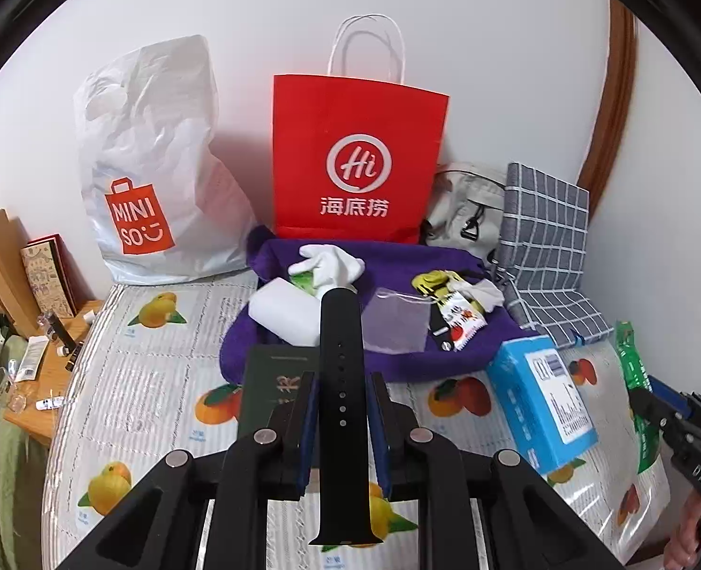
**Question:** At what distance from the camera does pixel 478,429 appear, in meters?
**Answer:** 0.268 m

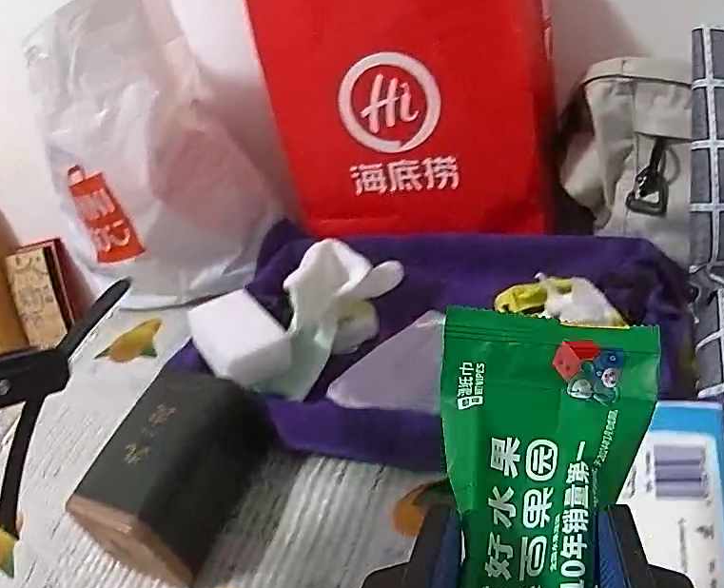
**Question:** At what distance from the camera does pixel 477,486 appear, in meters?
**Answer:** 0.122 m

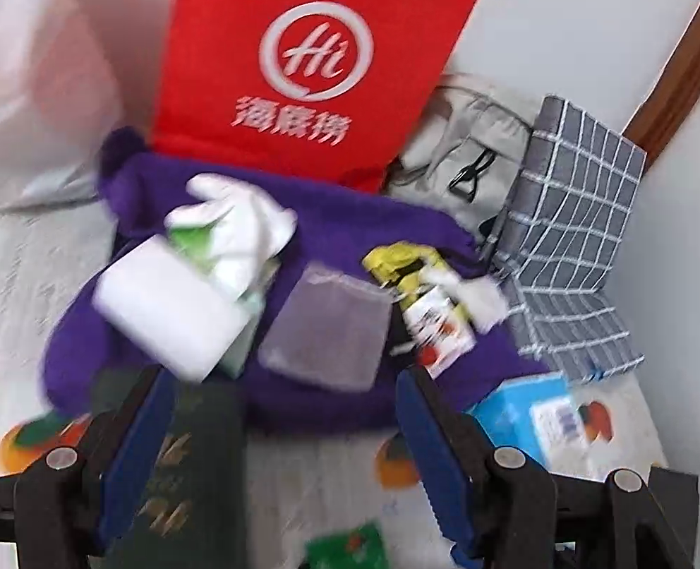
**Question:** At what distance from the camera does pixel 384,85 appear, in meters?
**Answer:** 0.333 m

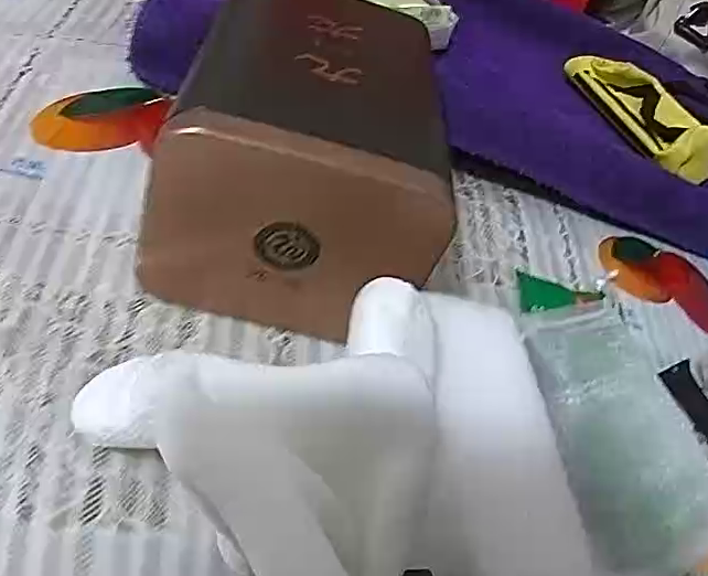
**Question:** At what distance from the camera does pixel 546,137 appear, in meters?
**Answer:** 0.287 m

